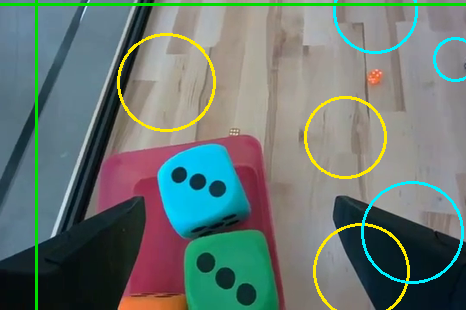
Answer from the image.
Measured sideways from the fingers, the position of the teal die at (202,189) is 24 mm to the left.
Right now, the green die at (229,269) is 155 mm from the gripper tips.
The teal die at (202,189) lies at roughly 275 mm from the camera.
